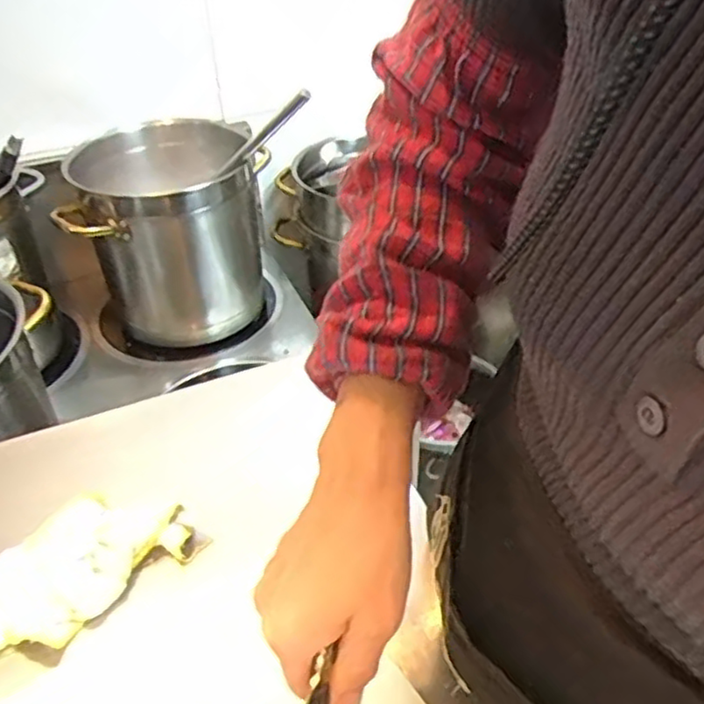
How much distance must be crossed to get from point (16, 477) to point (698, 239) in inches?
27.86

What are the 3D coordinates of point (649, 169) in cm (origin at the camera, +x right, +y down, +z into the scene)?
(8.2, -5.0, 19.2)

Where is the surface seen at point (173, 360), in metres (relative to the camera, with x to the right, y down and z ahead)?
(-0.320, 0.015, 1.245)

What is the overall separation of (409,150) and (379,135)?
0.03 m

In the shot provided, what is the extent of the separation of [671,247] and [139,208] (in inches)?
39.54

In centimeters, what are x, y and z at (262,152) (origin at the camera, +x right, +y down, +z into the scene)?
(-16.2, -35.8, 124.8)

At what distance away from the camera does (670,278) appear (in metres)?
0.19

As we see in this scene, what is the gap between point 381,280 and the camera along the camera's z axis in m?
0.34

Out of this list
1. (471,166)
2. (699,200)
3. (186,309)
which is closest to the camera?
(699,200)

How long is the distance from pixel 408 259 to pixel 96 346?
3.170 ft

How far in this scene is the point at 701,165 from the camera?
0.18 m

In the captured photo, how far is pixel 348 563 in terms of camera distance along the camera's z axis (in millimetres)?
325

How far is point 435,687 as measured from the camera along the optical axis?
1.471 ft

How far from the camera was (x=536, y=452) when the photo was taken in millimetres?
294

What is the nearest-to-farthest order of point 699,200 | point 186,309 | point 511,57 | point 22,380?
point 699,200 < point 511,57 < point 22,380 < point 186,309

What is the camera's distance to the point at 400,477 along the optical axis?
1.092 feet

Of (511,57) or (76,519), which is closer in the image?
(511,57)

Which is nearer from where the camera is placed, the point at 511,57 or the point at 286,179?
the point at 511,57

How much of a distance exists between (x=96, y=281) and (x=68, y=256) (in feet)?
0.46

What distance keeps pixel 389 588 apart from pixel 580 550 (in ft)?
0.31

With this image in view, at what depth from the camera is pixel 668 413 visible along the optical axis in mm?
189

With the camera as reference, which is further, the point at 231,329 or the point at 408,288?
the point at 231,329

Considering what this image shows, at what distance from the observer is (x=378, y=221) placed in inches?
13.94
